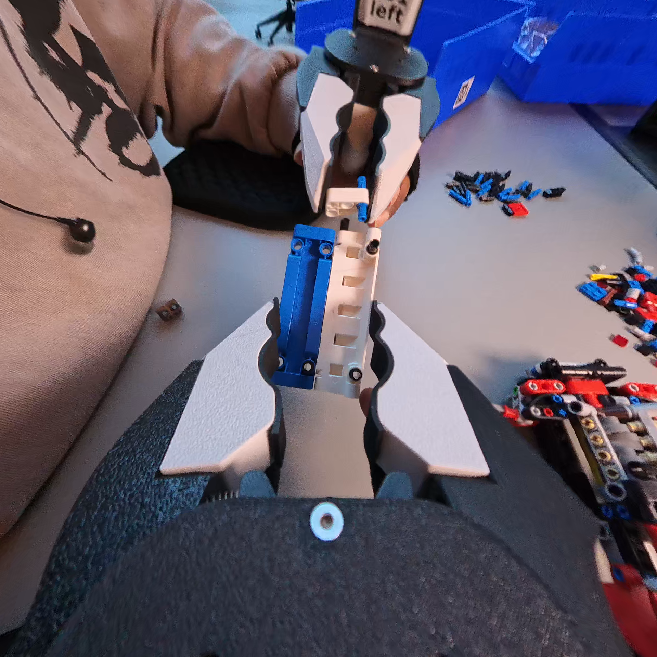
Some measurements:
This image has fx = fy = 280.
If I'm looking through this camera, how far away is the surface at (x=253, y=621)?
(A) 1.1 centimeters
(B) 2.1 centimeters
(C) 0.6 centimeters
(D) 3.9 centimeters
D
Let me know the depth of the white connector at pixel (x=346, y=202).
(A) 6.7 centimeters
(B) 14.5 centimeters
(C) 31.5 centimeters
B
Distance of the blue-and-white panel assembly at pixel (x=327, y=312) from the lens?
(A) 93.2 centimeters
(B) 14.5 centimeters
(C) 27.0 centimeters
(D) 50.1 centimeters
B
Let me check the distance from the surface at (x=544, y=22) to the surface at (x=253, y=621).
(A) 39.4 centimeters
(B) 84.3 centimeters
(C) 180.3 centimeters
B
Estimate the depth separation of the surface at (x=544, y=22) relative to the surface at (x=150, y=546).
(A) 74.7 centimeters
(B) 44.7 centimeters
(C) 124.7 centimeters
B
